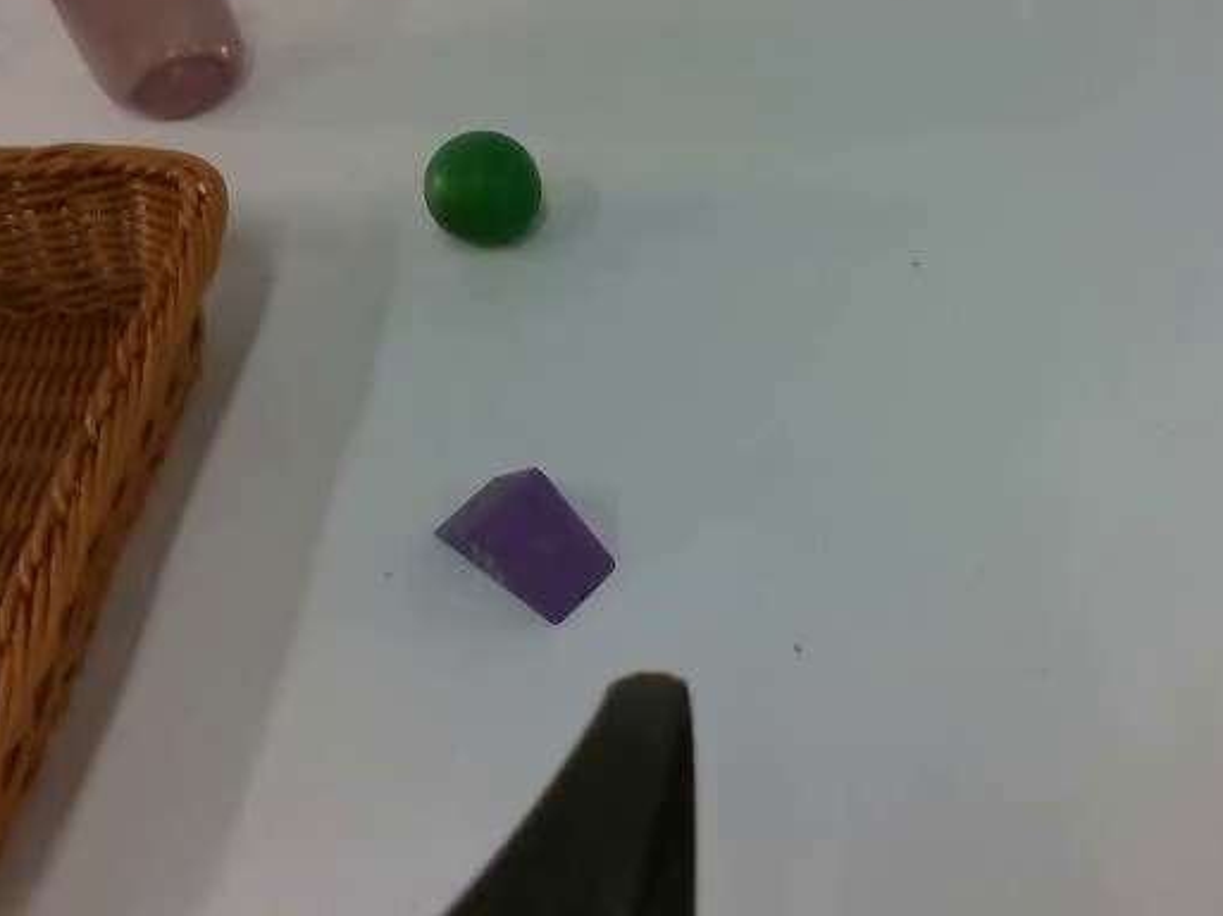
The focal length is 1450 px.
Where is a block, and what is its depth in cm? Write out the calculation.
Position in the image: (520, 533)
Opposite edges: (497, 578), (569, 505)
Size in the image = √((569 - 497)² + (578 - 505)²) = 103 px
True size ≈ 3.2 cm
Distance = focal length · true size / size in the image = 1450 · 3.2 / 103 = 45.0 cm
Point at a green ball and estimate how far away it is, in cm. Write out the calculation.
Position in the image: (482, 189)
Opposite edges: (425, 188), (539, 188)
Size in the image = 539 - 425 = 114 px
True size ≈ 4.4 cm
Distance = focal length · true size / size in the image = 1450 · 4.4 / 114 = 56.0 cm
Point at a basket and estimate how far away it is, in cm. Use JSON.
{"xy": [106, 234], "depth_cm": 53.6}
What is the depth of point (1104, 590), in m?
0.451
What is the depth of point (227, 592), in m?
0.474
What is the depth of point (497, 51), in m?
0.657
